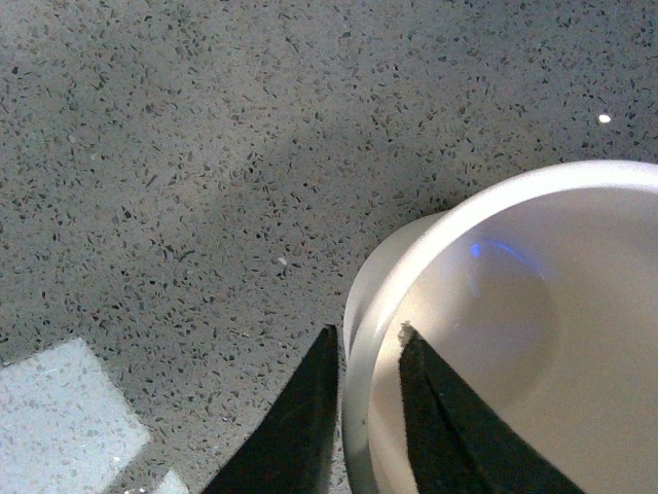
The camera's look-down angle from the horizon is 89 deg.
